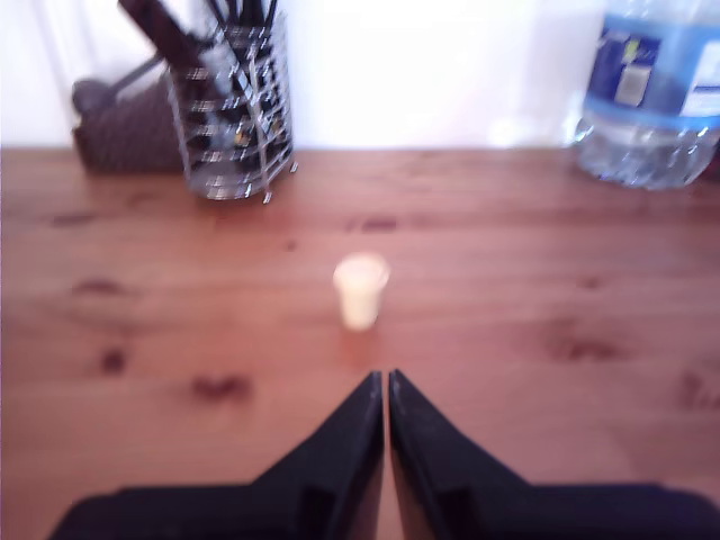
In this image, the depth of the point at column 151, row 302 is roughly 14.7 in.
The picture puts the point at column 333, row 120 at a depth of 25.2 in.
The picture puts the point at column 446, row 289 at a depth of 15.7 in.
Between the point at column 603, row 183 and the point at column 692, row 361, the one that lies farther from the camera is the point at column 603, row 183.
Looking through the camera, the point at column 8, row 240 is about 17.3 in away.
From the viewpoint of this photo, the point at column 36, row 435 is 10.7 in away.
